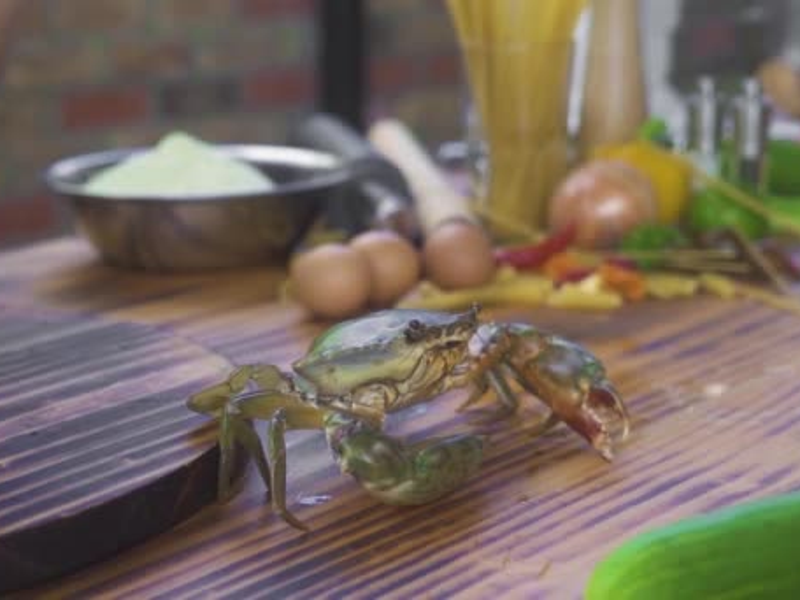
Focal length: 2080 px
From the crab shell at (386, 350) to the wooden rolling pin at (437, 213) it is 0.4 meters.
The camera is separated from the wooden rolling pin by 1.4 meters.
The crab shell has a depth from the camera of 1.0 meters.
